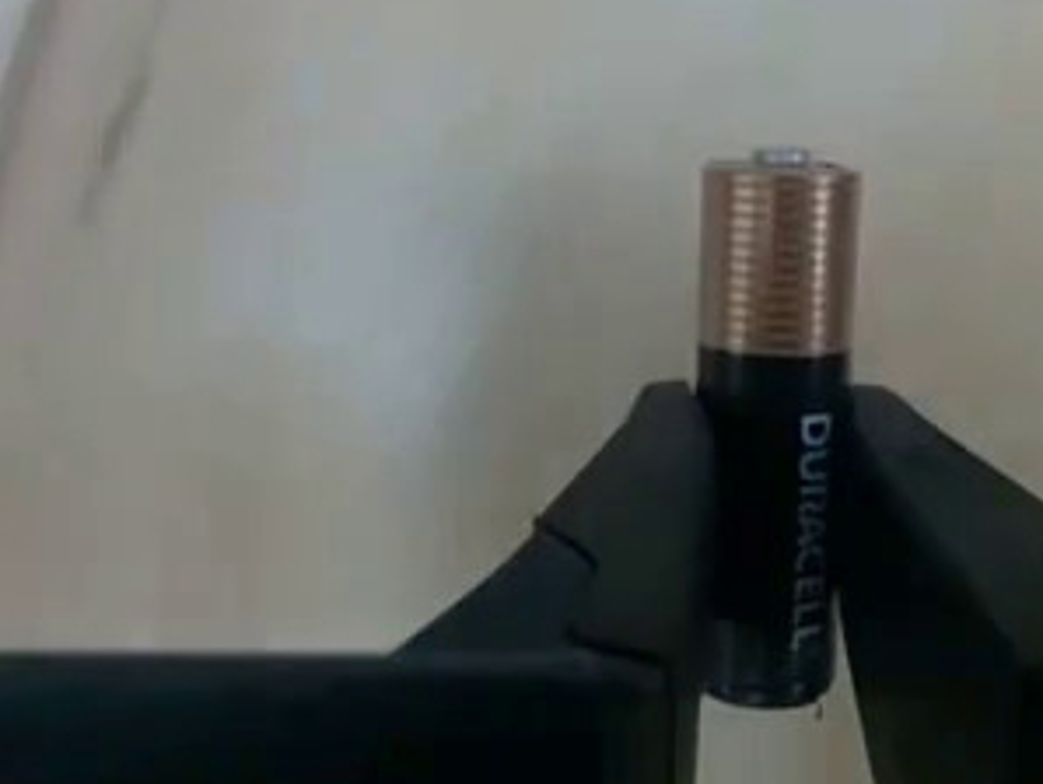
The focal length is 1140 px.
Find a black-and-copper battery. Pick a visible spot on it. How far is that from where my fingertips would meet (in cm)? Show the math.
Where the fingertips would meet: pixel (773, 450), depth ≈ 11.0 cm
Black-and-copper battery: pixel (778, 194), depth ≈ 9.3 cm
Ahead = object depth - fingertip depth = 9.3 - 11.0 = -1.7 cm
Right of the fingertips ≈ -0.1 cm
Down from the fingertips ≈ -2.4 cm
Total distance = √(ahead² + right² + down²) = √((-1.7)² + (-0.1)² + (-2.4)²) = 2.9 cm
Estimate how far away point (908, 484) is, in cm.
8.2
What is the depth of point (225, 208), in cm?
11.9
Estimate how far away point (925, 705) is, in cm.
7.4
